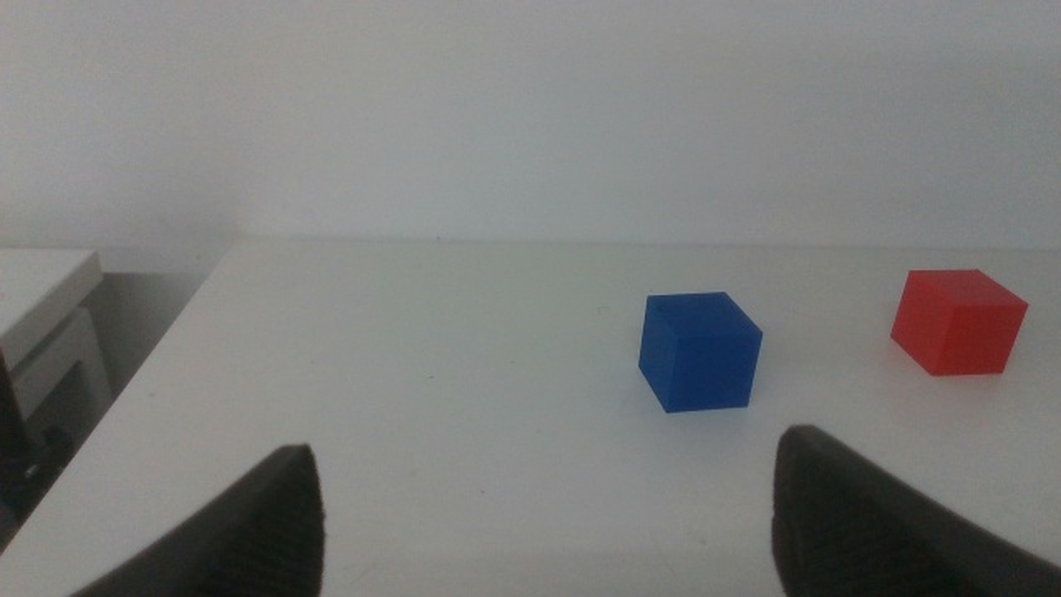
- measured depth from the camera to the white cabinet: 56.8 centimetres
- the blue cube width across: 7.2 centimetres
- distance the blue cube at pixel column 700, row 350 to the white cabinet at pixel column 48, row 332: 48.1 centimetres
